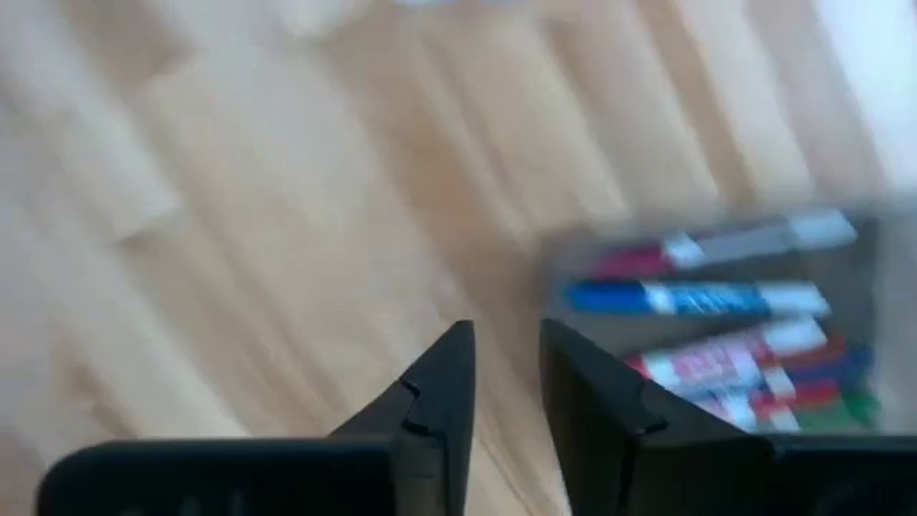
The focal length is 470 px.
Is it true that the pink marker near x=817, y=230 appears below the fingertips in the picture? no
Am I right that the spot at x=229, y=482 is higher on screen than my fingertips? no
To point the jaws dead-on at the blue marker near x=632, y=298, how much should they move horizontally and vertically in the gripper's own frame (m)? right by 0.069 m; down by 0.040 m
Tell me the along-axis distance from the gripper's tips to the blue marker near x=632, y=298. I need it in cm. 10.4 cm
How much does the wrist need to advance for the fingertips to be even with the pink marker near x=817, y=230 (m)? 0.122 m
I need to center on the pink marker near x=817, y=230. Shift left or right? right
